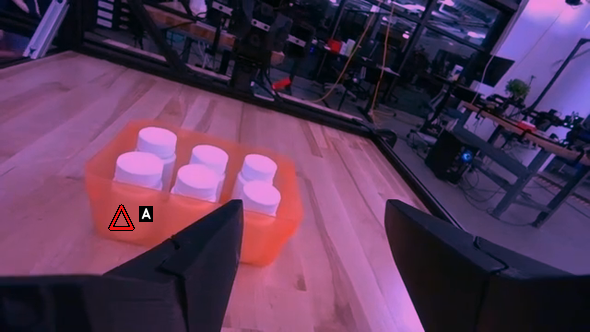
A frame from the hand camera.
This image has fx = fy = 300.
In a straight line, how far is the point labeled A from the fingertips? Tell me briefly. It's 20.3 cm.
